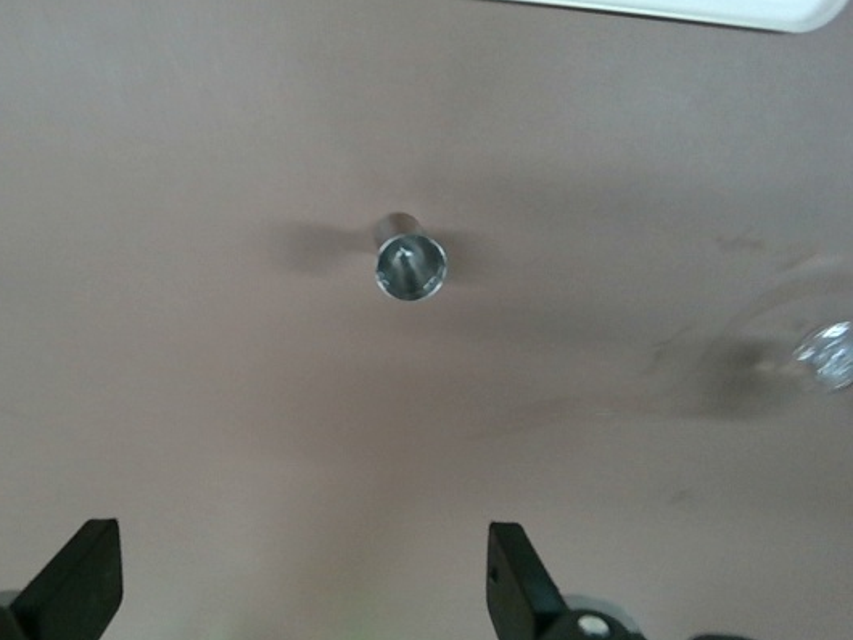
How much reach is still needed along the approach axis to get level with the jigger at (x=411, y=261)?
About 26.7 centimeters, forward only.
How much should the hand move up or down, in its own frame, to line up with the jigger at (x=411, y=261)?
Shift 8.1 centimeters up.
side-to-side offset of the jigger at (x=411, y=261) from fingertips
5.6 centimeters right.
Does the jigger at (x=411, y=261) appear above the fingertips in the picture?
Yes.
